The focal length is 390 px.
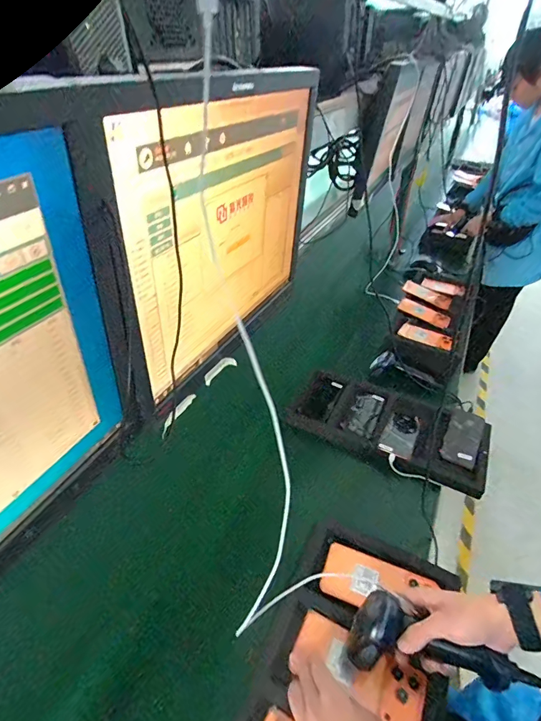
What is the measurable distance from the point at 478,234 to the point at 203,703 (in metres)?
1.895

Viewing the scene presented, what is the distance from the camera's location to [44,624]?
44.3 cm

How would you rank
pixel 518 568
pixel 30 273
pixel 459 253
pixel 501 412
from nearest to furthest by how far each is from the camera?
pixel 30 273
pixel 518 568
pixel 459 253
pixel 501 412

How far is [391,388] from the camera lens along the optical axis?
1063 millimetres

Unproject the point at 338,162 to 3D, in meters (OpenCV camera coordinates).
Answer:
(0.162, -0.472, 0.931)

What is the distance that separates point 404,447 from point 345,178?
0.666 meters

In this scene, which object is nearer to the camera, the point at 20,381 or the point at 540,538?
the point at 20,381

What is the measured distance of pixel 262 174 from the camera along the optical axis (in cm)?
45.9

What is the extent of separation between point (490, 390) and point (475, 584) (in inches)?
42.34

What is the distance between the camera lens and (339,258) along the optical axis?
1.156 metres

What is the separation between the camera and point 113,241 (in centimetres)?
29.3

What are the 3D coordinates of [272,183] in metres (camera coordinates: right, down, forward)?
(0.002, -0.222, 0.489)

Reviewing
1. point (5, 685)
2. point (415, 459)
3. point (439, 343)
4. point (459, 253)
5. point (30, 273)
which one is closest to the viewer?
point (30, 273)

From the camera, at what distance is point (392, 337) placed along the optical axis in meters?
1.153

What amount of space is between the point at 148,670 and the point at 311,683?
192 mm

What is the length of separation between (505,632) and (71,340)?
51.8 centimetres

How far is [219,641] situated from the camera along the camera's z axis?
50.0cm

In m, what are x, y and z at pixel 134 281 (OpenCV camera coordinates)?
(-0.119, -0.069, 0.344)

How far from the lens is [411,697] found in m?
0.476

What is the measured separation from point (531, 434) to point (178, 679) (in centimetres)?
218.0

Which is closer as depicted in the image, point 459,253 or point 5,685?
point 5,685

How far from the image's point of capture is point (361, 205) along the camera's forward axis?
100.0 centimetres
